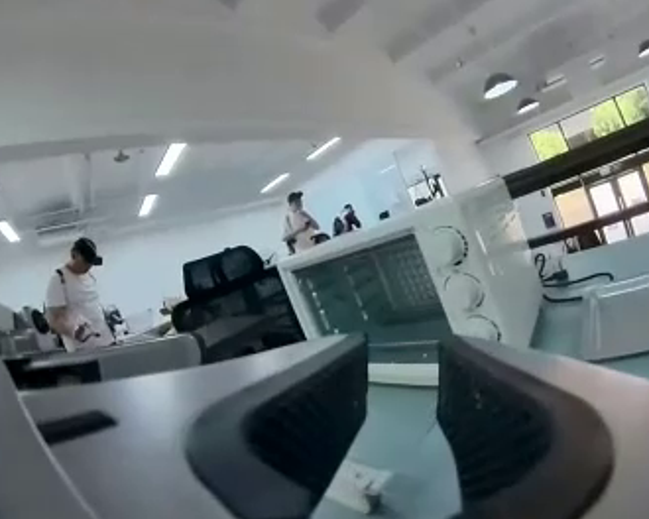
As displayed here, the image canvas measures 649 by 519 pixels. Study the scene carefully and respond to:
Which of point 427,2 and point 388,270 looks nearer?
point 388,270

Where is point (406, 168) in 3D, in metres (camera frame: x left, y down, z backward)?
(-1.404, -1.588, -4.889)

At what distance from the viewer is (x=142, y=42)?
198.9cm

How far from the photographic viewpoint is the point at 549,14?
2.559 m

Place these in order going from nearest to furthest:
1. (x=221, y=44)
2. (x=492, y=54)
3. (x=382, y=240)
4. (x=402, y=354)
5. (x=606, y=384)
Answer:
(x=606, y=384), (x=382, y=240), (x=402, y=354), (x=221, y=44), (x=492, y=54)

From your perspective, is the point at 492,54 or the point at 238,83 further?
the point at 492,54

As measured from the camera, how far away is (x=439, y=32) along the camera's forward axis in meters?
3.180

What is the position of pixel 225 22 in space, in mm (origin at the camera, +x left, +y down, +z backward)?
(1134, -2255, -2407)

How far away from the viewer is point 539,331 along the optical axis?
1.386 ft

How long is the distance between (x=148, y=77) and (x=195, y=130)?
583mm

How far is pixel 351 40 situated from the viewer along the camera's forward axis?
3.399 meters

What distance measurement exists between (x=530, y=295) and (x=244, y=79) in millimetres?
3009

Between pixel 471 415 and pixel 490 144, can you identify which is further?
pixel 490 144

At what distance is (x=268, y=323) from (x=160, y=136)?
5.826 ft

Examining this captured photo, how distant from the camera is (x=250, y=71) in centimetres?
261.0

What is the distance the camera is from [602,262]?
0.476m

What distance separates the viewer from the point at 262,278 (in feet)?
4.507

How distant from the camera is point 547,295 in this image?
1.645 ft

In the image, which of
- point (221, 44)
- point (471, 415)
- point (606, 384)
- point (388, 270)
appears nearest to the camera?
point (606, 384)

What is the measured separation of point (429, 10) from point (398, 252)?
405.7 centimetres

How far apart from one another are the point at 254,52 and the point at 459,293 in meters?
3.283

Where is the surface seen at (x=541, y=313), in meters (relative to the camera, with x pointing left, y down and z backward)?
(-0.392, 0.120, -0.464)

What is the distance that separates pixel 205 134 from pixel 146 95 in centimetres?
56.9
